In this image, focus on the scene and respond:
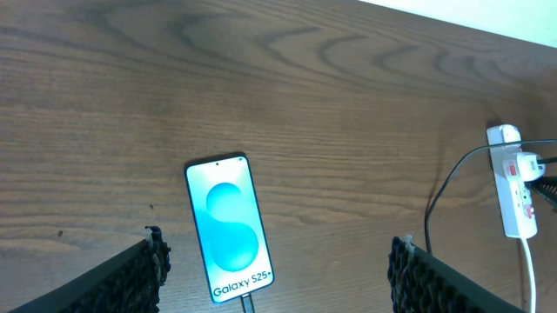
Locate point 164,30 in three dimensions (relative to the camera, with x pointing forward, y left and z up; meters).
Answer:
(0.338, 0.140, 0.152)

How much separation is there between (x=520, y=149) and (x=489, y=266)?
0.213m

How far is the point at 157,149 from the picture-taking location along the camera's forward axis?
12.41 inches

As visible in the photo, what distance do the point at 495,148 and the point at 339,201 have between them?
1.142 ft

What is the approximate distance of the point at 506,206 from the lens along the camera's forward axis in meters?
0.505

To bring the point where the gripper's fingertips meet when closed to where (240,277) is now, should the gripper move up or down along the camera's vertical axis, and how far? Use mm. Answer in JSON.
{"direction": "down", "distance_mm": 103}

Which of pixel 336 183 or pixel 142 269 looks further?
pixel 336 183

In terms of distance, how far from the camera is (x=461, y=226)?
472 mm

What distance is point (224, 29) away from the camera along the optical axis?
367mm

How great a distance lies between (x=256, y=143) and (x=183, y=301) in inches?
7.71

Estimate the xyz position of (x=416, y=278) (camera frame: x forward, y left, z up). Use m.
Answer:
(0.084, -0.041, -0.037)

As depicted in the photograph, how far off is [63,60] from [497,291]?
2.325ft

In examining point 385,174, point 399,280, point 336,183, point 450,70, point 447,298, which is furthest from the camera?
point 450,70

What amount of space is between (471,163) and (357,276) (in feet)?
1.011

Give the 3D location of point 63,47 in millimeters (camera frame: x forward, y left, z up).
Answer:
(296, 230, 116)

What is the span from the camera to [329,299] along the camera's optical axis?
1.195 feet

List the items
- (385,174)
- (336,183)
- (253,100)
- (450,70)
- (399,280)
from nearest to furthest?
(399,280) → (253,100) → (336,183) → (385,174) → (450,70)

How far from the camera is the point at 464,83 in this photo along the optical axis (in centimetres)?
53.3

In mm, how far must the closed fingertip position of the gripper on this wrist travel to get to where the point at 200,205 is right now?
238

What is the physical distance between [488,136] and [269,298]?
1.631 ft

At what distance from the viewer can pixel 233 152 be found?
347mm

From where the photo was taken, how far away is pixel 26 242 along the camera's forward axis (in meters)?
0.261

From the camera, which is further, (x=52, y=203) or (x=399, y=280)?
(x=52, y=203)

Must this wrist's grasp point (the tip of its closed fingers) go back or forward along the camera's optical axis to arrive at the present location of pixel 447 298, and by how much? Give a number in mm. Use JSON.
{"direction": "back", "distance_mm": 25}

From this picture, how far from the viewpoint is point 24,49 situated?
28.3 centimetres

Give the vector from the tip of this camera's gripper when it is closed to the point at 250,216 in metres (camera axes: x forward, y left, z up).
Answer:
(0.237, 0.035, -0.037)
